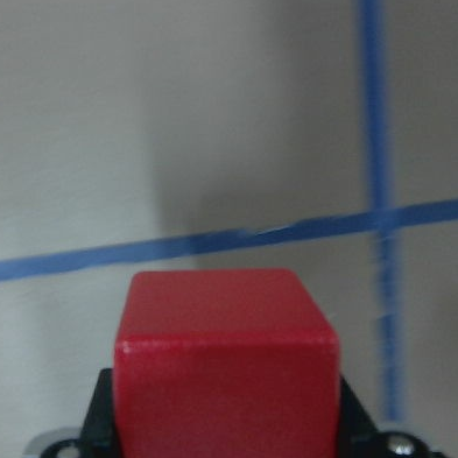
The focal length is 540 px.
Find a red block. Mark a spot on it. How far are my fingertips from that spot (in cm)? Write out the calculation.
Where the fingertips would meet: pixel (216, 395), depth ≈ 16.0 cm
Red block: pixel (226, 356), depth ≈ 11.9 cm
Ahead = object depth − fingertip depth = 11.9 − 16.0 = -4.1 cm
Right of the fingertips ≈ -0.1 cm
Down from the fingertips ≈ -2.3 cm
Total distance = √(ahead² + right² + down²) = √((-4.1)² + (-0.1)² + (-2.3)²) = 4.7 cm
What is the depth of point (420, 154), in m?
0.247
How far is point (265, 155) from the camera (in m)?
0.247
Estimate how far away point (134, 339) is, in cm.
11.9
